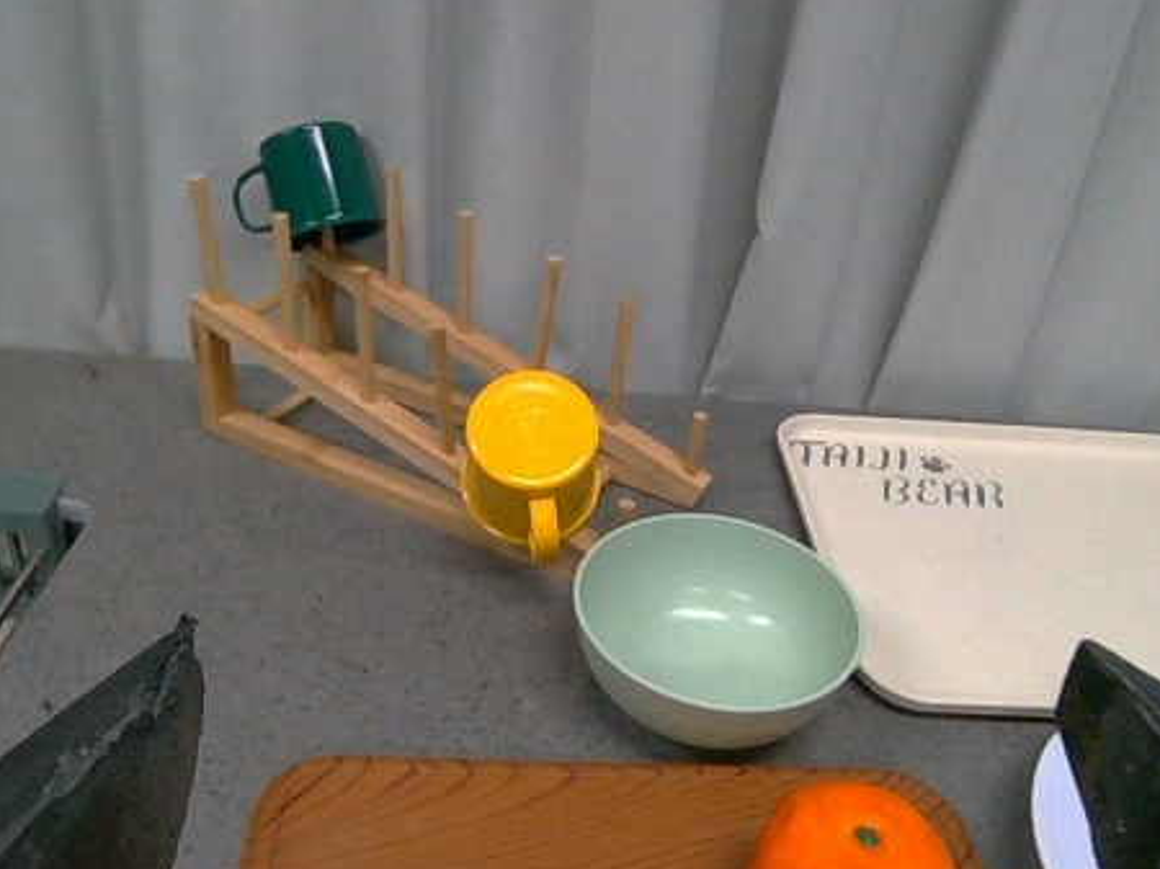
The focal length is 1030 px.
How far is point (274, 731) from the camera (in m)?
0.483
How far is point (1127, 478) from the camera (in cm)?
72.4
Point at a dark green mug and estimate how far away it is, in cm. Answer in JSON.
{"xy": [318, 181], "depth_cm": 67.1}
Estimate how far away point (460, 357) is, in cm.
68.7
